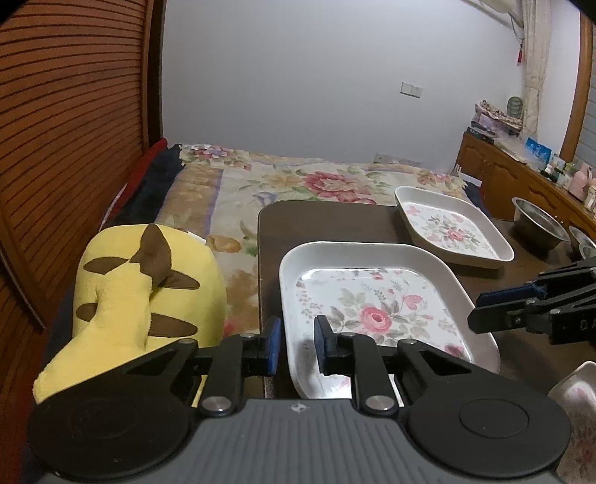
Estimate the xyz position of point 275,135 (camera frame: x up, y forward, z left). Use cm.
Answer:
(86.5, 180.8, 17.7)

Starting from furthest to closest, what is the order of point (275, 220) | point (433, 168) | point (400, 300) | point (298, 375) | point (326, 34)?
1. point (433, 168)
2. point (326, 34)
3. point (275, 220)
4. point (400, 300)
5. point (298, 375)

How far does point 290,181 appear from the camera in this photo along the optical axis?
3.309ft

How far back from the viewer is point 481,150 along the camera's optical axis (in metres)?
1.68

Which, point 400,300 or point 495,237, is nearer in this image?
point 400,300

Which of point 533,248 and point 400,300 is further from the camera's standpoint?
point 533,248

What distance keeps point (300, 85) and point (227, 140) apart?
0.64 metres

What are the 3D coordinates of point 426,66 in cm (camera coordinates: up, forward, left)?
(141.3, 151.7, -91.9)

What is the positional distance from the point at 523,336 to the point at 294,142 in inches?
75.21

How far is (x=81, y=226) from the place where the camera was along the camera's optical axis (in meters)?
0.51

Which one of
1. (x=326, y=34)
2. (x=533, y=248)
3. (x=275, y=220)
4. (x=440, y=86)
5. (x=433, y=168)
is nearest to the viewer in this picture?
(x=275, y=220)

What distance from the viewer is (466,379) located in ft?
0.21

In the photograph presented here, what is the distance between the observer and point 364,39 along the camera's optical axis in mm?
1399

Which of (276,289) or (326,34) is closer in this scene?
(276,289)

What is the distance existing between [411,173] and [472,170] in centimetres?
101.6

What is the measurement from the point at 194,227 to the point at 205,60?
1.47 meters

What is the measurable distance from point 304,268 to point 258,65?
70.77 inches

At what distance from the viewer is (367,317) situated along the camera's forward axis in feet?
0.65

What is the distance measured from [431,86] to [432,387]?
2251 mm

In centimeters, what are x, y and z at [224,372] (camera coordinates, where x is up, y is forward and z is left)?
(-3.3, 7.4, 2.2)

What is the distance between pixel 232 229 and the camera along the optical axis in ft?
2.28

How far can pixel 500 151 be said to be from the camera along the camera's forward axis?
1476mm

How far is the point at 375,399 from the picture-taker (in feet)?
0.20
